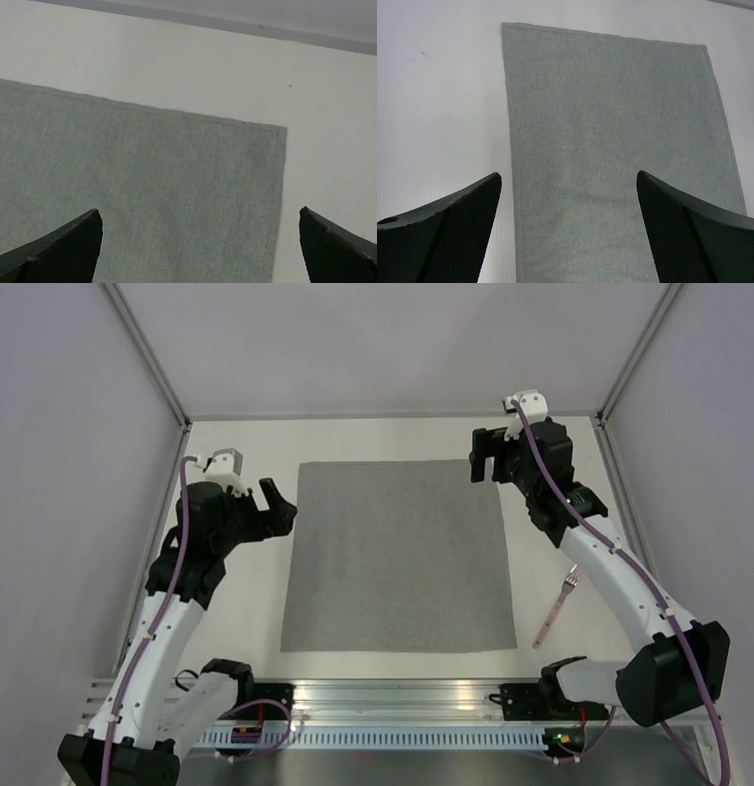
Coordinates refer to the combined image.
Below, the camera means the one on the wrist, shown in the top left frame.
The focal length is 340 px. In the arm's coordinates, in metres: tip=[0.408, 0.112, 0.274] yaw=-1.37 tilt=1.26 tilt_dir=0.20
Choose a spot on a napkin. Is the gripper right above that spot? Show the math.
Napkin: at (142, 200)
Where the gripper would land: (202, 271)
Error right in the image ≈ -0.073 m
Error up in the image ≈ 0.084 m
Image right, in the arm's axes = (cos(yaw), sin(yaw)) = (cos(-1.37), sin(-1.37)) = (0.199, -0.980)
Image up, in the arm's axes = (-sin(yaw), cos(yaw)) = (0.980, 0.199)
Move = error right × image right + error up × image up = -0.073 × (0.199, -0.980) + 0.084 × (0.980, 0.199) = (0.068, 0.088) m
Target = tip + move = (0.408, 0.112) + (0.068, 0.088) = (0.476, 0.200) m
Length of the move = √(0.068² + 0.088²) = 0.111 m
Lined up (within 0.02 m)? 0.111 ≥ 0.02, so no
